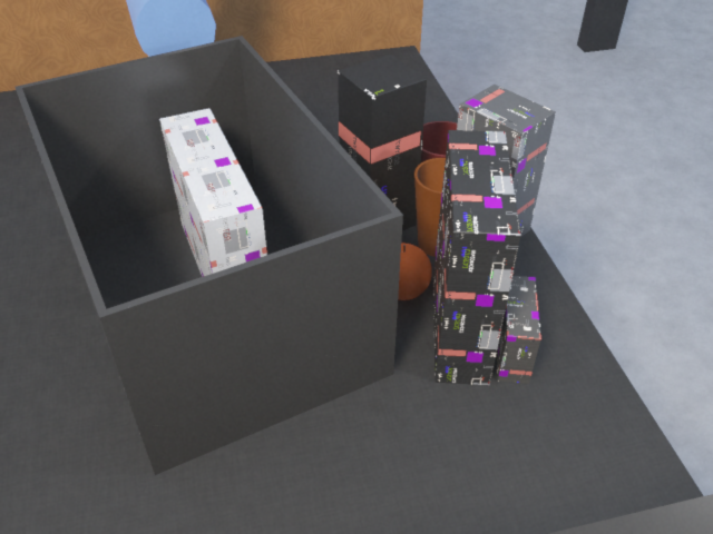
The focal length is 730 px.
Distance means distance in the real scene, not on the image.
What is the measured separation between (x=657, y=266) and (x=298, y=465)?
1.469 metres

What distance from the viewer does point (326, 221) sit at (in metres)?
0.796

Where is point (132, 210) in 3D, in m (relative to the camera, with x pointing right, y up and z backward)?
(-0.290, 0.073, -0.947)

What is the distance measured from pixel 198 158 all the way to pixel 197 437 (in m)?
0.295

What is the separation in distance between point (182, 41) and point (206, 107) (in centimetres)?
12.0

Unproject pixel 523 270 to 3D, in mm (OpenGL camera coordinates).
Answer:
(204, -5, -899)

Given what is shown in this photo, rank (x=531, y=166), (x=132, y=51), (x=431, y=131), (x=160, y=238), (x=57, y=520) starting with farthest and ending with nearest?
(x=132, y=51) → (x=431, y=131) → (x=160, y=238) → (x=531, y=166) → (x=57, y=520)

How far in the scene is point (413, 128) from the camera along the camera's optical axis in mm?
849

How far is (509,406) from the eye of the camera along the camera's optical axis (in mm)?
752

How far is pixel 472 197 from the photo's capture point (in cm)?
66.4

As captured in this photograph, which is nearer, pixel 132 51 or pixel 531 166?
pixel 531 166

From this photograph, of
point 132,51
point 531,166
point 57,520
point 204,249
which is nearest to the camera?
point 57,520

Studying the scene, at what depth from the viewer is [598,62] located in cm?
268.5

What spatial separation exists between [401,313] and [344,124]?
0.761 feet

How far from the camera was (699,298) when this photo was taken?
1810 mm

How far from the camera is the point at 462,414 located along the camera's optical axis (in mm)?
745

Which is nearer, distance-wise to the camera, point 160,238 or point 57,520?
point 57,520

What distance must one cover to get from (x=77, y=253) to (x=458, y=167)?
34.9 cm

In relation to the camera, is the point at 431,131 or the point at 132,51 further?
the point at 132,51

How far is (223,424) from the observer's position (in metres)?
0.695

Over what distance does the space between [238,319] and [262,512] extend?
0.187m

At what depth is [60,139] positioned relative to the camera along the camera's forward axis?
0.841m

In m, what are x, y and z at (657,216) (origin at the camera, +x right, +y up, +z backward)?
(0.840, 0.141, -2.042)
